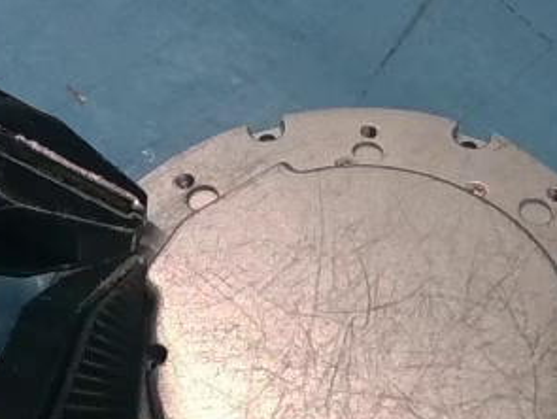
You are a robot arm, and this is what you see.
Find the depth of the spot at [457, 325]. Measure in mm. 95 millimeters
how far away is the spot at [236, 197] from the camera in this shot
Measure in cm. 11.0 centimeters
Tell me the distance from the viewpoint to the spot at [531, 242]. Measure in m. 0.103 meters
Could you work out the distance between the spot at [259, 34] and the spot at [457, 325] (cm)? 11.7 centimeters
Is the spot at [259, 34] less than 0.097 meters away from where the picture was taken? no
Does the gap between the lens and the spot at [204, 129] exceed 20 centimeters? no
